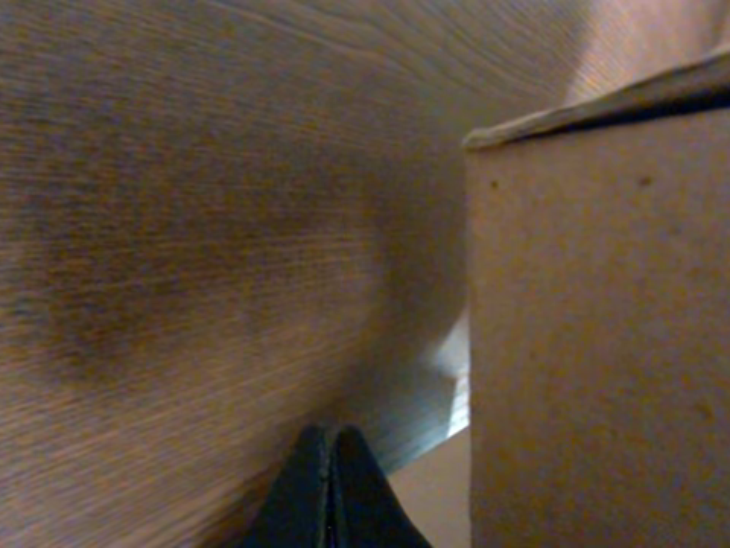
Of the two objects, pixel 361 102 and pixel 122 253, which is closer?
pixel 122 253

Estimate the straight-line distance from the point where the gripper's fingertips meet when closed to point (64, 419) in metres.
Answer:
0.060

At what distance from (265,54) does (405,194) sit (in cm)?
7.8

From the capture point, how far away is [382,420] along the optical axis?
211mm

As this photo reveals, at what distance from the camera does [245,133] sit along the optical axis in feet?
0.405

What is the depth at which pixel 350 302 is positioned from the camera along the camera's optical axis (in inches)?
6.84

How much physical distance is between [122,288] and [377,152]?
94mm

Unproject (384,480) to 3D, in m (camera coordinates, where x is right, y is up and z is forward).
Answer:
(0.003, -0.029, 0.070)

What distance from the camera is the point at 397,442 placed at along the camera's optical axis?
8.88 inches

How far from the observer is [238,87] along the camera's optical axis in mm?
119

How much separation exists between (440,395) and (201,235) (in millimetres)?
167

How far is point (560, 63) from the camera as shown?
27.4 cm

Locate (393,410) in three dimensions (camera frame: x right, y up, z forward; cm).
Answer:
(1.2, -5.9, 21.6)

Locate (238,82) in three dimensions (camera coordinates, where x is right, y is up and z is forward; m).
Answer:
(-0.031, 0.046, 0.118)

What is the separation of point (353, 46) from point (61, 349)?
11.3 centimetres

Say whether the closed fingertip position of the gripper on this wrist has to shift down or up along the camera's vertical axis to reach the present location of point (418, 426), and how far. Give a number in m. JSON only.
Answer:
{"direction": "down", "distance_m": 0.040}

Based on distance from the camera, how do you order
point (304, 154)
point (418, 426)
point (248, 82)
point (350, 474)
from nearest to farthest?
point (350, 474), point (248, 82), point (304, 154), point (418, 426)

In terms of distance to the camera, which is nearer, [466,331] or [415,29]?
[415,29]

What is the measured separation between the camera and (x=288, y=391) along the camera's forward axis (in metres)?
0.159

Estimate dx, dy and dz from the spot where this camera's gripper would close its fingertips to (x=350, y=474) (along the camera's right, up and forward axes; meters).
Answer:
(0.003, 0.005, -0.024)

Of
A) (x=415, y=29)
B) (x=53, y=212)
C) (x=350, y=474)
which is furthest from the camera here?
(x=415, y=29)

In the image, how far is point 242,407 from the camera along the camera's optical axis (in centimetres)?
14.4

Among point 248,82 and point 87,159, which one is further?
point 248,82

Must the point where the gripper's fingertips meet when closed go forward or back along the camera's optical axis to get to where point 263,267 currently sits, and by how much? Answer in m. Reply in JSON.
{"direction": "forward", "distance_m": 0.043}

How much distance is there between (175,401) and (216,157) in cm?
6.3

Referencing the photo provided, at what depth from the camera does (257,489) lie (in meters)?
0.158

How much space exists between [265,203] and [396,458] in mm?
147
